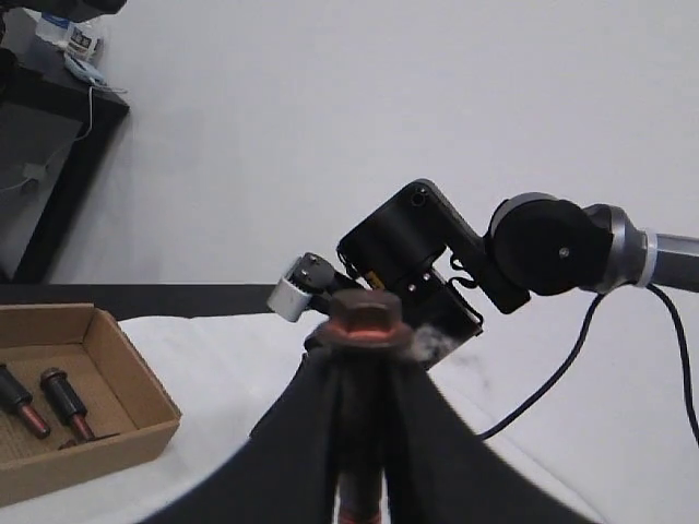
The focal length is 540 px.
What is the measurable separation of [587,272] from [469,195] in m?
0.42

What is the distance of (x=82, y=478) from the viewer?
0.38 metres

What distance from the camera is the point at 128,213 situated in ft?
4.27

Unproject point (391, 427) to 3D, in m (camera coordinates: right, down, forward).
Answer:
(0.007, 0.033, 0.095)

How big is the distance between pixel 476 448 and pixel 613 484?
0.70 m

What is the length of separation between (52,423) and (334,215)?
0.56 m

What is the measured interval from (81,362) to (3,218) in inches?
54.64

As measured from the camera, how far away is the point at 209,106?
1.12 m

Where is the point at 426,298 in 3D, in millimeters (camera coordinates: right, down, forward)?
(50, 40, 355)

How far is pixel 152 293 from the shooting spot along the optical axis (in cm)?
65.1

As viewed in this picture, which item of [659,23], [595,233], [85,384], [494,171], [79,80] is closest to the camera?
[595,233]

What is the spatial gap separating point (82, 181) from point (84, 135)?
13.2 centimetres

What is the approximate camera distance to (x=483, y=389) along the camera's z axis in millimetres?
760

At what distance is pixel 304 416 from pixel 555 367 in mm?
678

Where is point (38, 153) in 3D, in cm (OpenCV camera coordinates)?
(-85.7, -23.4, 149.7)

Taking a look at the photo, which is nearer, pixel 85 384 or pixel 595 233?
pixel 595 233

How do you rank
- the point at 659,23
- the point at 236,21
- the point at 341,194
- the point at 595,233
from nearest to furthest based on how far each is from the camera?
the point at 595,233 → the point at 659,23 → the point at 341,194 → the point at 236,21

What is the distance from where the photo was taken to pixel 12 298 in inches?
20.53

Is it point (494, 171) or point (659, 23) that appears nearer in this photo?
point (659, 23)

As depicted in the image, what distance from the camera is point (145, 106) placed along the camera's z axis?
4.194ft

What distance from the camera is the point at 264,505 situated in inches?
2.47

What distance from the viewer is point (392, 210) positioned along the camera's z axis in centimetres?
36.3

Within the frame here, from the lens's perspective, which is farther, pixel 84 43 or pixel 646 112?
pixel 84 43
